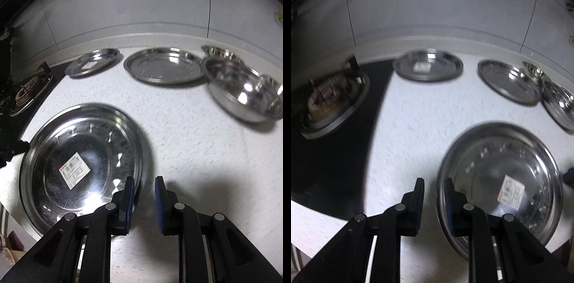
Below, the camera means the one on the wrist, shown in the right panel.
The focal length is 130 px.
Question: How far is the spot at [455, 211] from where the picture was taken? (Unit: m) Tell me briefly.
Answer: 0.075 metres, roughly.

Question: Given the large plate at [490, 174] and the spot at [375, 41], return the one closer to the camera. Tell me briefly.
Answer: The large plate at [490, 174] is the nearer one.

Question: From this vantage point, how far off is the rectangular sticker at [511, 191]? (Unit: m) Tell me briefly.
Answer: 0.134 metres, roughly.

